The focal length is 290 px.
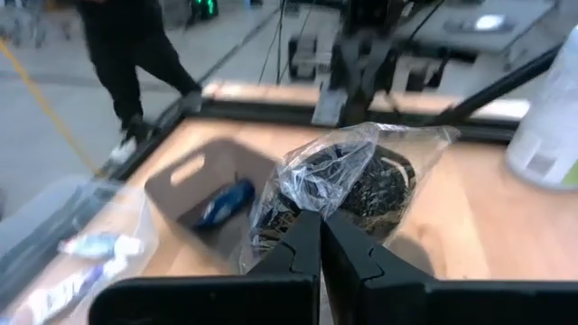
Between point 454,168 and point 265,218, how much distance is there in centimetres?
46.0

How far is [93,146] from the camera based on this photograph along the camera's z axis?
2.116 metres

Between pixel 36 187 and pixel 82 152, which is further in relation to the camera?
pixel 82 152

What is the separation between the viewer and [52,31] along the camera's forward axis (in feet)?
14.275

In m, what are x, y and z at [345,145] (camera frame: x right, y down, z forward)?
(0.022, -0.008, 0.120)

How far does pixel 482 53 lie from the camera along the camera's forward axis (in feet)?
2.419

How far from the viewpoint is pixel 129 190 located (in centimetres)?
35.8

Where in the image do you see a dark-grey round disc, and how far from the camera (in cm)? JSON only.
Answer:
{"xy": [367, 181], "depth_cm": 11.8}

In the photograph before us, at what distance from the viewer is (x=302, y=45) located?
0.349 metres

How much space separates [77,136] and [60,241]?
91.20 inches

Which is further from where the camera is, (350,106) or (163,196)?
(350,106)

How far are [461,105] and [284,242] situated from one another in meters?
0.547

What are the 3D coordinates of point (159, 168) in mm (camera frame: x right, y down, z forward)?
(-232, 5, 513)

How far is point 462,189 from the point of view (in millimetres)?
444

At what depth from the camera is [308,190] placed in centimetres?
10.9

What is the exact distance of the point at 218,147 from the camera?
434mm

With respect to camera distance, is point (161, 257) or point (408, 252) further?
point (161, 257)

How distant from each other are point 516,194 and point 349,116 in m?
0.290
